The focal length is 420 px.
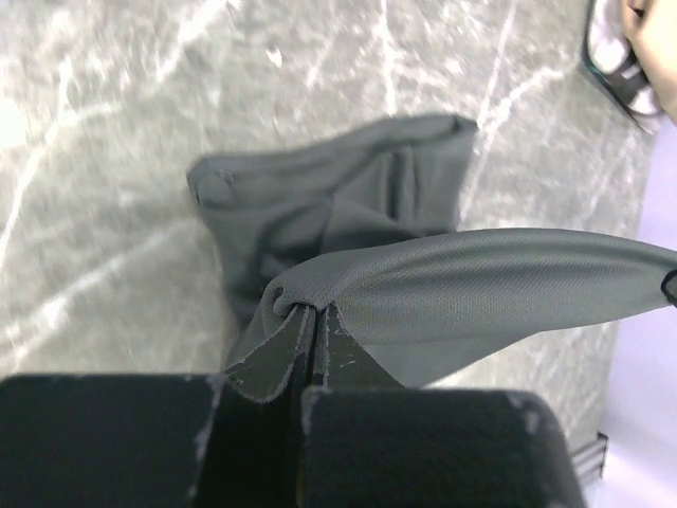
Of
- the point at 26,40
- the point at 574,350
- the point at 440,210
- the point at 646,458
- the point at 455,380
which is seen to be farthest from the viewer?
the point at 646,458

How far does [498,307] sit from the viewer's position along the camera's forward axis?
18.0 centimetres

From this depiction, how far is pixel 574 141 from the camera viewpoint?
46.0cm

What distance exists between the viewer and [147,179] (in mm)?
219

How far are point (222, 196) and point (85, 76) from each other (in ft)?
0.285

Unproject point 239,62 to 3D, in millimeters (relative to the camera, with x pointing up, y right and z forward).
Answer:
(111, -56, 237)

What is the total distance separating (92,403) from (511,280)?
179mm

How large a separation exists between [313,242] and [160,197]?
9.5 centimetres

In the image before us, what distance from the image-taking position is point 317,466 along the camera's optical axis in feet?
0.096

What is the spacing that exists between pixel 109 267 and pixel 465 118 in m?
0.293

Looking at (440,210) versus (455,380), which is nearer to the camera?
(440,210)

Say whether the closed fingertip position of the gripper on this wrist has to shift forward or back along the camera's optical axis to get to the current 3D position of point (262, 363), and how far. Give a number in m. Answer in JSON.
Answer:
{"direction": "back", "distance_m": 0.064}

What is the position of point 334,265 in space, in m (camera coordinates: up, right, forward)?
(-0.003, -0.001, 0.147)

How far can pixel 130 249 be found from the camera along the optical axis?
0.723 feet

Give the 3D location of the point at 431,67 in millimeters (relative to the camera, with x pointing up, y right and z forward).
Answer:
(147, 73, 320)

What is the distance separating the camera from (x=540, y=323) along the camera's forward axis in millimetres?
191

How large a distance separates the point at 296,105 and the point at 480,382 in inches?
13.21

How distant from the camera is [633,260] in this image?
8.35 inches

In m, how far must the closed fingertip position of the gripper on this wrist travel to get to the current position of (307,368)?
0.066

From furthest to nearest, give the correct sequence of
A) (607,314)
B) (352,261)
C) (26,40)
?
(607,314) > (26,40) > (352,261)

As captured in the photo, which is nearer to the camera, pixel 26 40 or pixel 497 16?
pixel 26 40

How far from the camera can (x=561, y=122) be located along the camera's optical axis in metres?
0.438

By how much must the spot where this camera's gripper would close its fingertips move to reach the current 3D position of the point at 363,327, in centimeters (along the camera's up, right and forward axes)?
(-1.0, 1.6, 1.2)

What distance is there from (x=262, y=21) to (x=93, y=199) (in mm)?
138

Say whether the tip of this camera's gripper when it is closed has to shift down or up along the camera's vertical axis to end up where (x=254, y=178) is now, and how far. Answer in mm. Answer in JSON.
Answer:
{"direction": "up", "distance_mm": 65}

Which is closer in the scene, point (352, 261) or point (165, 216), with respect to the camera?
point (352, 261)

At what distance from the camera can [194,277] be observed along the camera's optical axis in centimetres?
24.3
